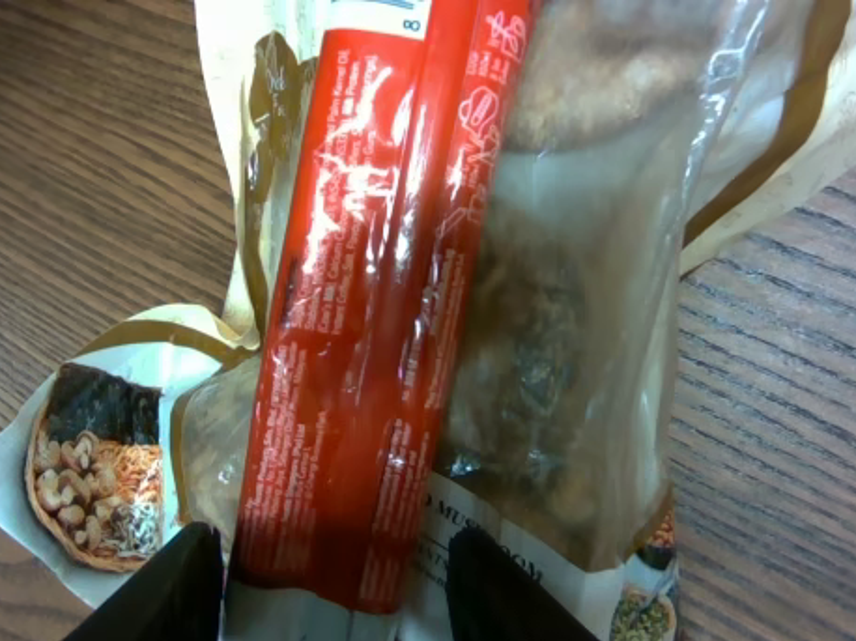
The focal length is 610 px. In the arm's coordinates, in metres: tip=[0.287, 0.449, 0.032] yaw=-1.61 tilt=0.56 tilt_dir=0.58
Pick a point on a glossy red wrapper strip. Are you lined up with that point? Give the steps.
Glossy red wrapper strip: pixel (410, 94)
Spot straight below the gripper: (339, 556)
Gap right in the picture ≈ 0.012 m
Gap up in the picture ≈ 0.069 m
Picture right, in the arm's axes = (cos(yaw), sin(yaw)) = (cos(-1.61), sin(-1.61)) = (-0.039, -0.999)
Picture up, in the arm's axes = (-sin(yaw), cos(yaw)) = (0.999, -0.039)
Move = gap right * picture right + gap up * picture up = 0.012 * (-0.039, -0.999) + 0.069 * (0.999, -0.039) = (0.068, -0.015) m
New position = tip + move = (0.287, 0.449) + (0.068, -0.015) = (0.355, 0.434) m
Length of the move = sqrt(0.068^2 + (-0.015)^2) = 0.070 m
Lined up (within 0.02 m)? 0.070 >= 0.02, so no
